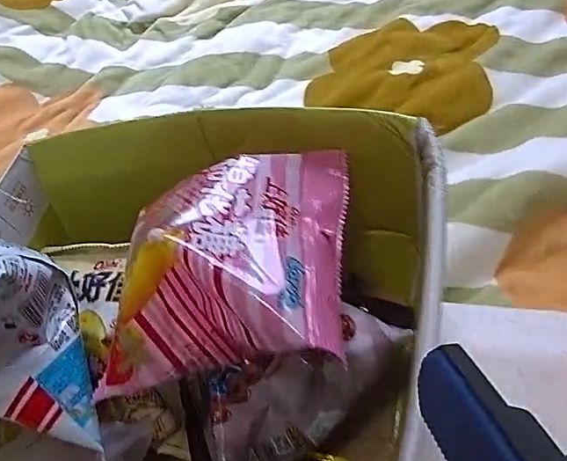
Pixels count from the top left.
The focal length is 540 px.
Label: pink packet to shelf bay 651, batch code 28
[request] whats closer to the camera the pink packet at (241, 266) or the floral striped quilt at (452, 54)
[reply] The pink packet.
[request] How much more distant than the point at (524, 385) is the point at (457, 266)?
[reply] 203 mm.
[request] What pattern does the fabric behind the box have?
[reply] wavy stripes and large flowers
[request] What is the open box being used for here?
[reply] holding packaged snacks
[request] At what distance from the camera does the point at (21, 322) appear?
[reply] 193 mm.
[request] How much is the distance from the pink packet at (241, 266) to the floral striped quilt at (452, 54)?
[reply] 522 mm.
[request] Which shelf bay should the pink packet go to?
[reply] bay 651
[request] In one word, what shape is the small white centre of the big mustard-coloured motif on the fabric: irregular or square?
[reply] irregular
